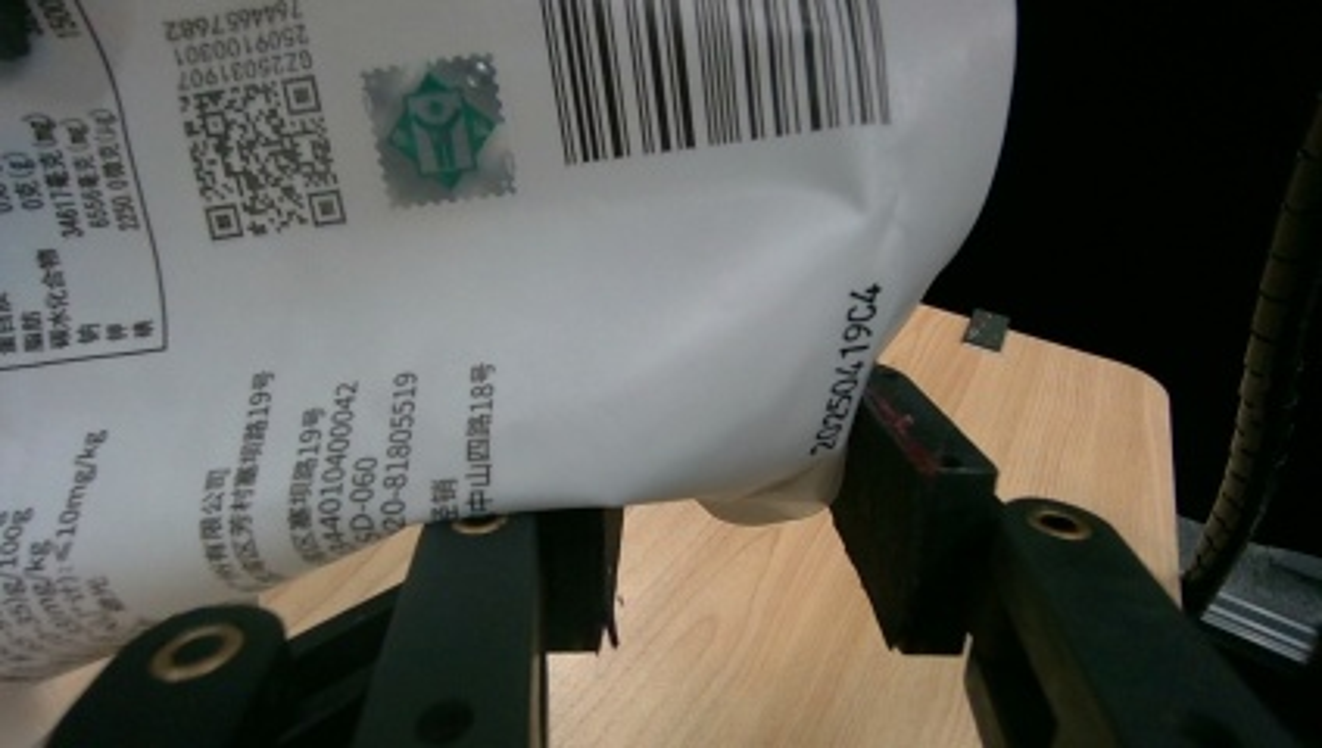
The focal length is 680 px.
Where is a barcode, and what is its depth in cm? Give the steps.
Pixel: (681, 73)
Opposite edges: (553, 83), (885, 46)
Size in the image = sqrt((885 - 553)^2 + (83 - 46)^2) = 334 px
Real size ≈ 3.3 cm
Distance from the camera = focal length * real size / size in the image = 680 * 3.3 / 334 = 6.7 cm
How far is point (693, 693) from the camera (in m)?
0.195
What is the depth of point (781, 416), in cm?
7.5
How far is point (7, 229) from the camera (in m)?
0.062
